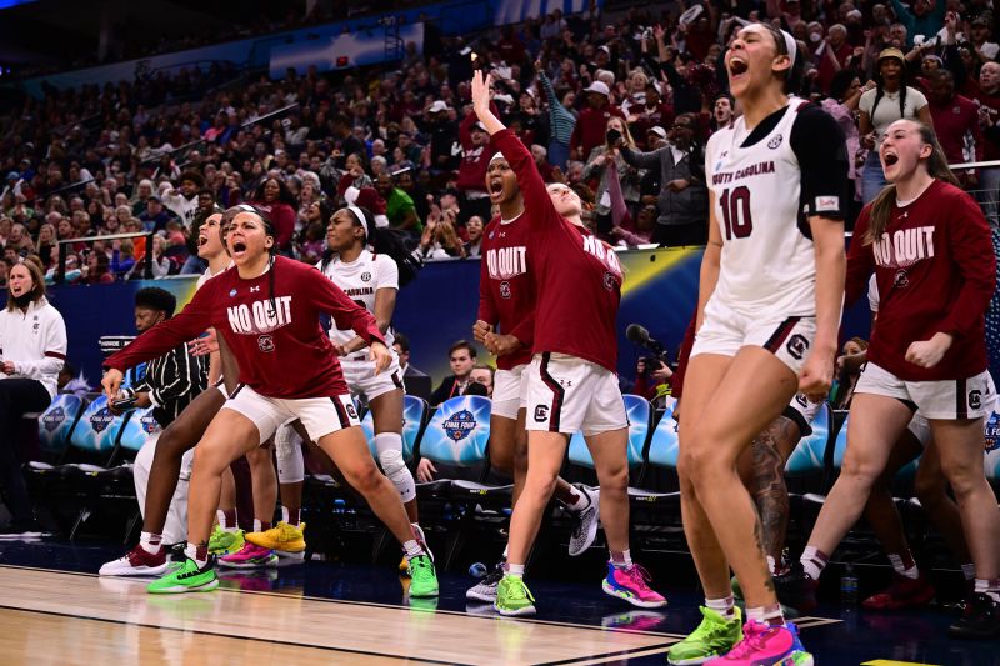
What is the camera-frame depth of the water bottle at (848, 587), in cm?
585.2
